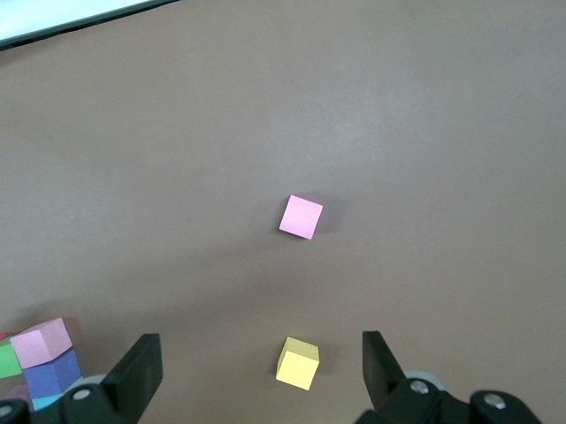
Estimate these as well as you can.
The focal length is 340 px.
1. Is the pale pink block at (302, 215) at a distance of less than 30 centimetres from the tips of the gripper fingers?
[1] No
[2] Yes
1
